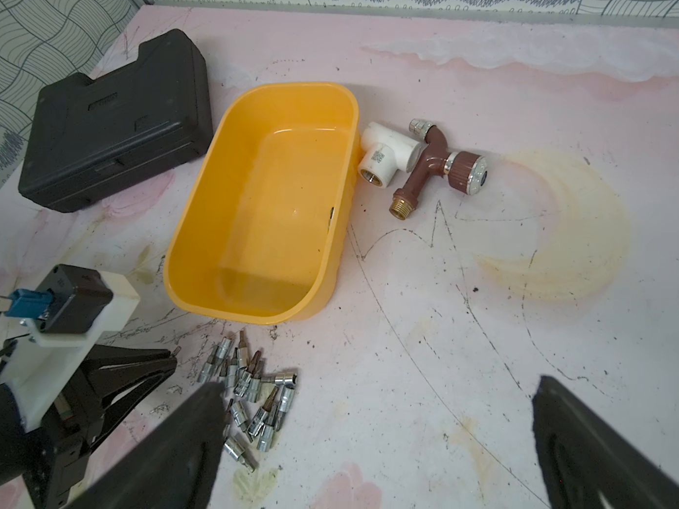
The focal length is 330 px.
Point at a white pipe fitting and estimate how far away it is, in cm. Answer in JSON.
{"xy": [394, 151], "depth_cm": 35.1}
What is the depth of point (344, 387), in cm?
29.7
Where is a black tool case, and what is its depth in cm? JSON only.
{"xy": [120, 126], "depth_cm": 40.8}
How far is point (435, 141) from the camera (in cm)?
35.9
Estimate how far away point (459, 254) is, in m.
0.325
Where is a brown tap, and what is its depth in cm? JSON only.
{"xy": [462, 165], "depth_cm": 32.3}
